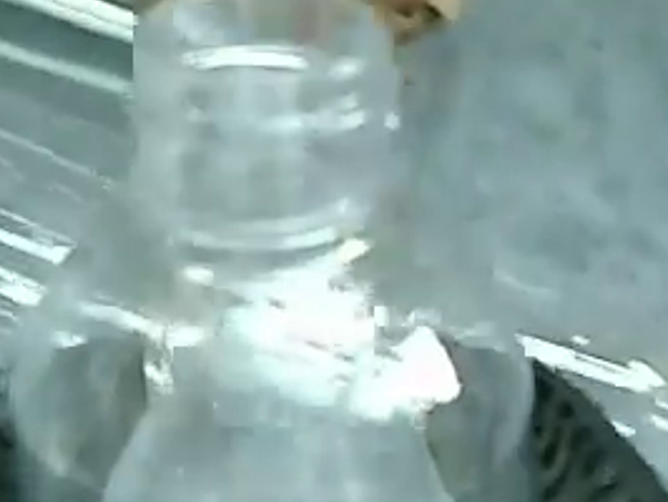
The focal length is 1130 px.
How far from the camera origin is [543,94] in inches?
9.81

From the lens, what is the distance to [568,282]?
25.1 centimetres

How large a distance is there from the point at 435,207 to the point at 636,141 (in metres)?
0.048

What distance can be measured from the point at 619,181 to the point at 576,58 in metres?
0.029

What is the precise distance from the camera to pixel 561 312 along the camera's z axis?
251 millimetres

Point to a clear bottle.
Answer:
[257,269]

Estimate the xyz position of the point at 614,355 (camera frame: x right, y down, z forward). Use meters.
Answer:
(0.062, 0.023, 0.253)

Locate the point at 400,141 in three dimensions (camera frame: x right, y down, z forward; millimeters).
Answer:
(14, -24, 245)

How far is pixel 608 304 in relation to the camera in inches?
9.96

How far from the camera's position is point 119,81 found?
0.774 ft

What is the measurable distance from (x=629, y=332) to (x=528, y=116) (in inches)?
2.07

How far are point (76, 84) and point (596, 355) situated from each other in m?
0.127

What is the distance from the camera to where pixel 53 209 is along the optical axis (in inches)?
9.26

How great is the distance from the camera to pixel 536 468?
0.105 metres

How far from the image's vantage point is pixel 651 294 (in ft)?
0.834
